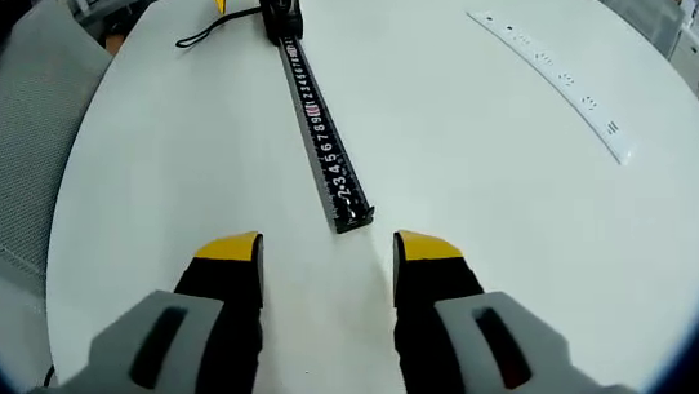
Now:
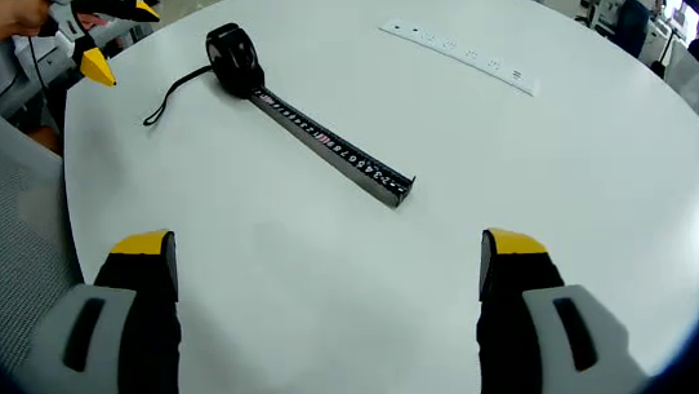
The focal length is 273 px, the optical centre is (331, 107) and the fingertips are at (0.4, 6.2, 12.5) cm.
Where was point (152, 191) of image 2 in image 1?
[149, 107]
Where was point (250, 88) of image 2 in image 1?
[283, 36]
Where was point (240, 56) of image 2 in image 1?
out of view
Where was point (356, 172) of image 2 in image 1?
[319, 165]
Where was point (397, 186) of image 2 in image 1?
[352, 207]
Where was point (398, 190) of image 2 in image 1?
[348, 214]
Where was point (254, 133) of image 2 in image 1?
[260, 82]
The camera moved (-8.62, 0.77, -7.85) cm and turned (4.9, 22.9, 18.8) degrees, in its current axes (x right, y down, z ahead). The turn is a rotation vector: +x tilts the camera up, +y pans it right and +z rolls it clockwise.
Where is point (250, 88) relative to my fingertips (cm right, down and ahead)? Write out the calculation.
In image 1: (283, 36)
Lens distortion: small
With the camera's turn undone = (283, 36) rotated by (-4.9, -22.9, -18.8) degrees = (137, 92)
Parallax in x = 137 - 250 = -113 px
Pixels from centre = 137 - 331 = -194 px
Depth = (focal length * move right - pixels from centre * move ahead) / parallax = (273 * (-8.62) - (-194) * (-7.85)) / (-113) = (-2353.26 - 1522.9) / (-113) = -3876.16 / (-113) = 34.3 cm
Right of the camera: about -10.5 cm
Down from the camera: about -2.4 cm
From the fingertips = (right, down, depth) - fingertips = (-10.5, -2.4, 34.3) - (0.4, 6.2, 12.5) = (-10.9, -8.6, 21.8) cm
If I closed now, would that point be between the fingertips? no
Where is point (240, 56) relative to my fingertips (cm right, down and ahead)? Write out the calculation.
In image 1: out of view, so can't triangulate
Depth: about 31.8 cm
Right of the camera: about -11.2 cm
Down from the camera: about -6.3 cm
From the fingertips = (right, down, depth) - fingertips = (-11.2, -6.3, 31.8) - (0.4, 6.2, 12.5) = (-11.6, -12.5, 19.3) cm
If I closed now, would that point be between the fingertips? no
